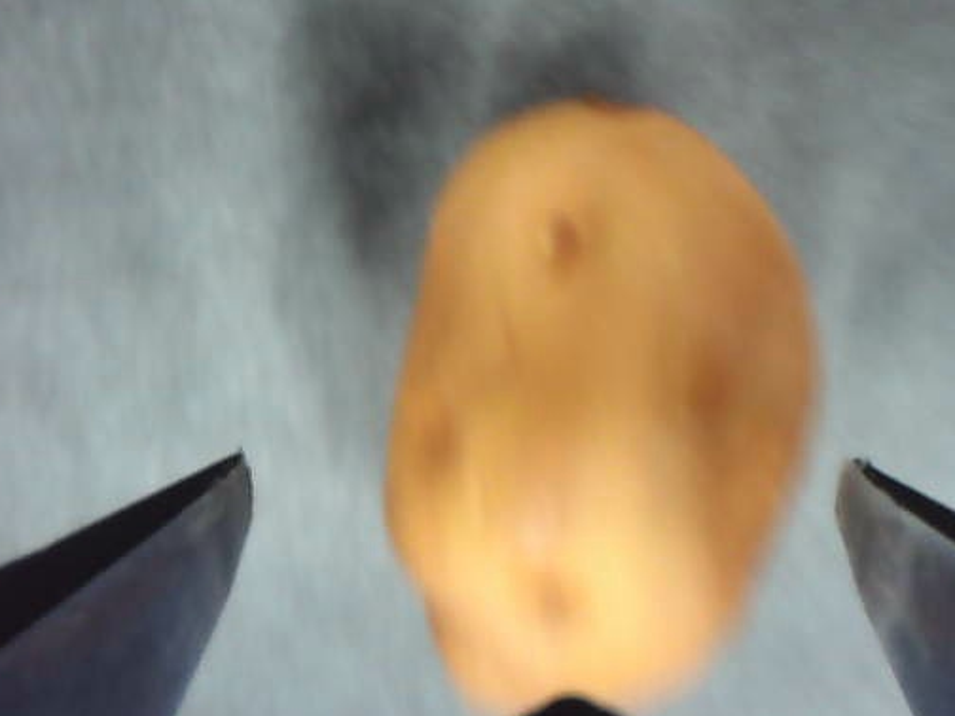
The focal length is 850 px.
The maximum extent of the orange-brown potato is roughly 4 inches.
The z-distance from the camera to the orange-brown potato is 4 inches.
